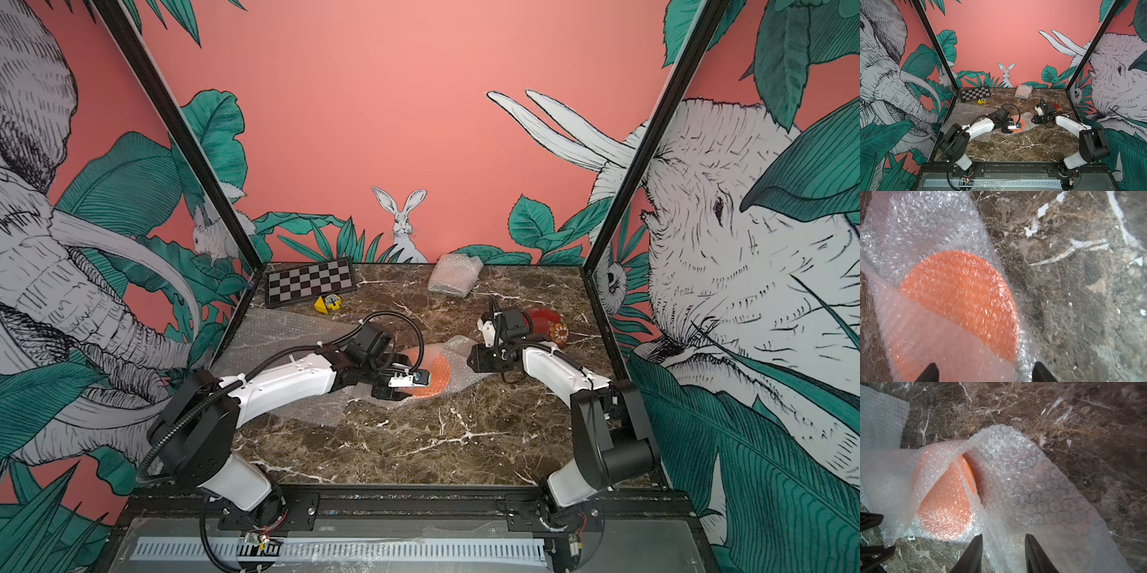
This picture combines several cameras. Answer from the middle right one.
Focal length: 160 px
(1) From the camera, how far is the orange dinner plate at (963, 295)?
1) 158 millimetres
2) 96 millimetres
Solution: 1
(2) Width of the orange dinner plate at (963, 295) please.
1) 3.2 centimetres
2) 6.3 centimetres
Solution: 2
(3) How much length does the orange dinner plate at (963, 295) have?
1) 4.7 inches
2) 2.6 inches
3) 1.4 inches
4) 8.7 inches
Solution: 1
